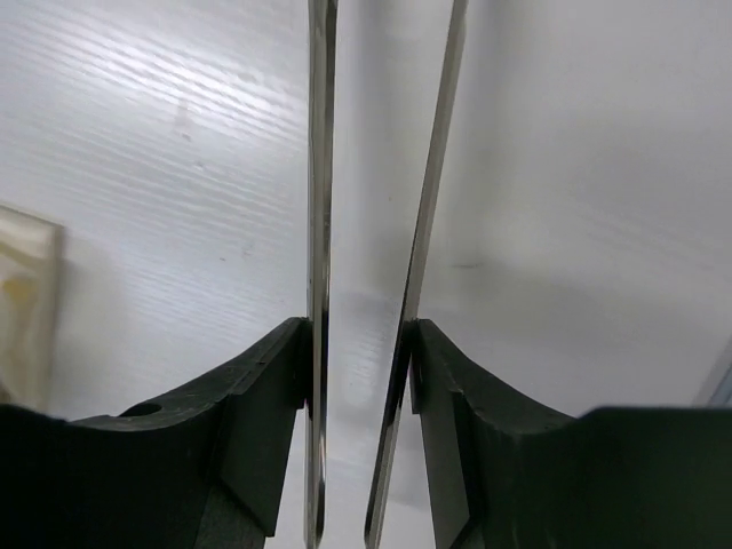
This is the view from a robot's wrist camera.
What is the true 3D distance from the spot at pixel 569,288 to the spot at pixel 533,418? ~0.122 m
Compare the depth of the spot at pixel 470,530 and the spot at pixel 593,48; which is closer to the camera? the spot at pixel 470,530
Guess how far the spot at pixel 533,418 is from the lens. ~0.069 m
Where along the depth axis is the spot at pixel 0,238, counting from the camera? ~0.173 m
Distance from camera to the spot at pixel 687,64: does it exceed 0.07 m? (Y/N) Y
